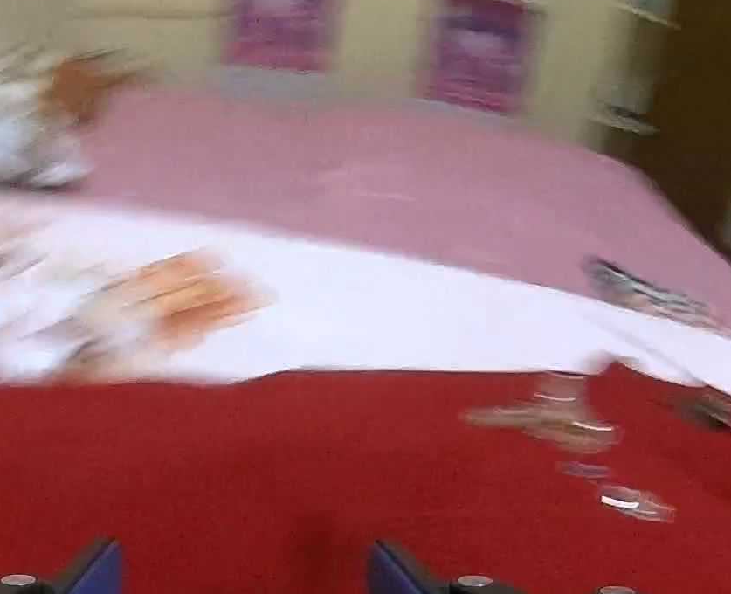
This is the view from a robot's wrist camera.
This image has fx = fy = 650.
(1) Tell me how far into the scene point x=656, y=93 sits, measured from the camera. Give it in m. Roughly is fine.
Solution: 2.80 meters
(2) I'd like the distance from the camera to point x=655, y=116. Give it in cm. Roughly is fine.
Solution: 285 centimeters
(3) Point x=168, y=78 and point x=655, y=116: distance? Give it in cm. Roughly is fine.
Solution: 217 centimeters
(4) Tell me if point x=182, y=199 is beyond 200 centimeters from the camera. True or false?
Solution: false
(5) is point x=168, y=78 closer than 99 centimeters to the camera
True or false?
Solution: false
